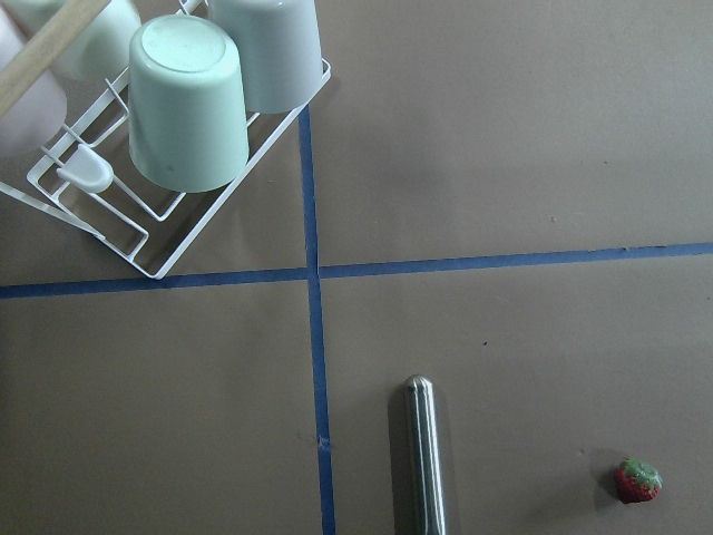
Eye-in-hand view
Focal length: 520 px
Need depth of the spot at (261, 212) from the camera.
42.6 cm.
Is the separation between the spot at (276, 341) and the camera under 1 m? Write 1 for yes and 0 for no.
1
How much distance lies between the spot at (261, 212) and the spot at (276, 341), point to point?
10.6 cm.
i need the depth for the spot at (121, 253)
41.0 cm.
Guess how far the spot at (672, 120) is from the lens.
45.9 cm.
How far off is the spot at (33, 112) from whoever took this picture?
32.2 cm.
